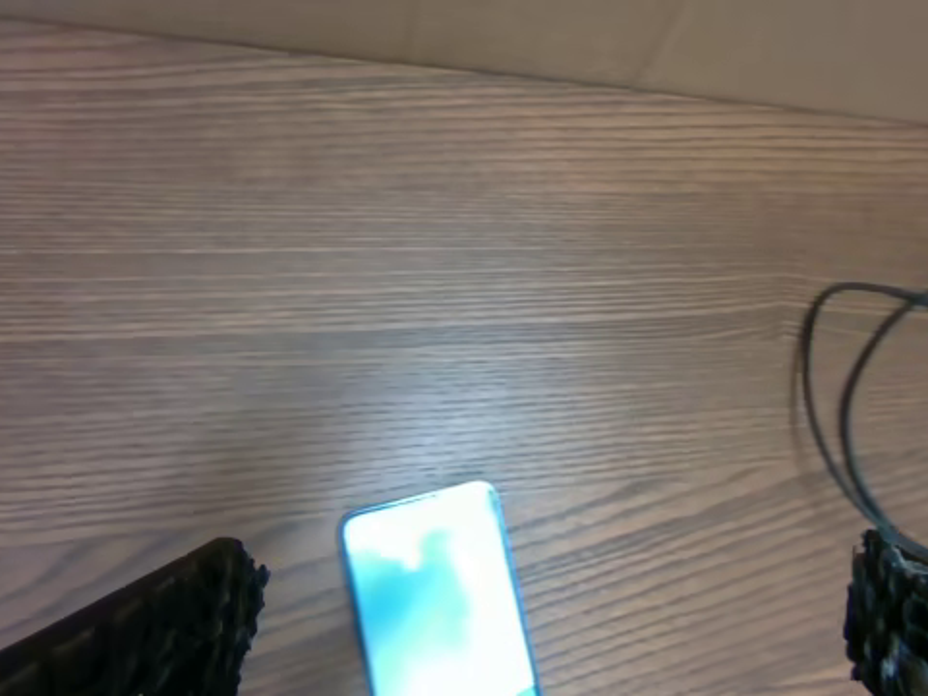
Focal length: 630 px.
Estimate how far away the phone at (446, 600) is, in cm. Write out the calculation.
Actual span ≈ 7.4 cm
Endpoints: (357, 620), (514, 586)
Span in pixels = √((514 − 357)² + (620 − 586)²) = 161 px
Depth = focal length × actual span ÷ span in pixels = 630 × 7.4 ÷ 161 = 29.0 cm
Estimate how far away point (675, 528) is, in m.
0.355
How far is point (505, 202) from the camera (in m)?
0.372
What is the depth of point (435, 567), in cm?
30.2
